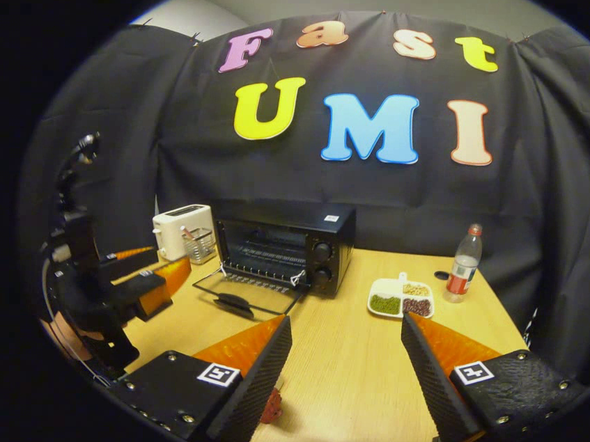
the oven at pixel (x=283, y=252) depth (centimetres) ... 63
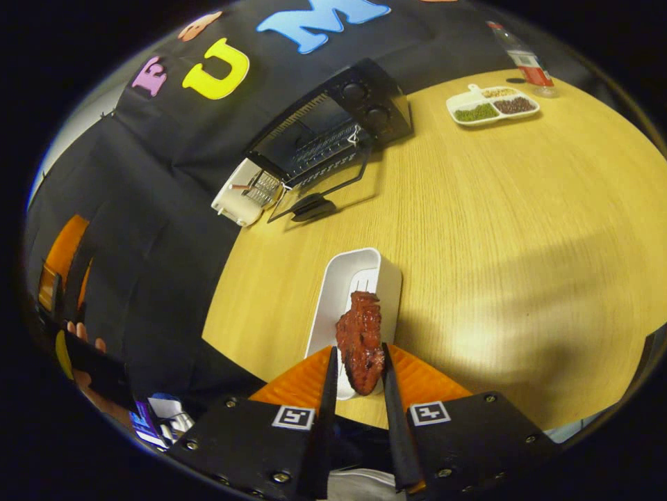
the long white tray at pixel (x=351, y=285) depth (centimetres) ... 25
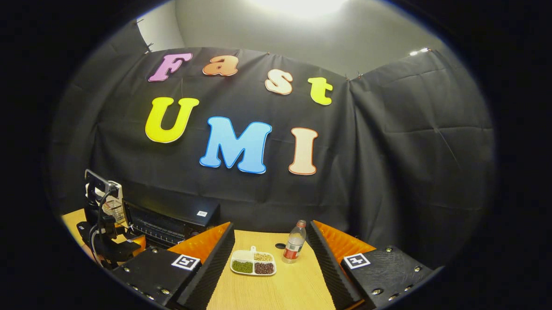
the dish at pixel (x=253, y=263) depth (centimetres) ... 35
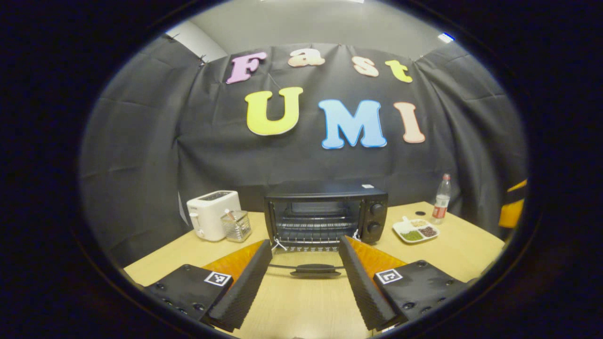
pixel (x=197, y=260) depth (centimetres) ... 32
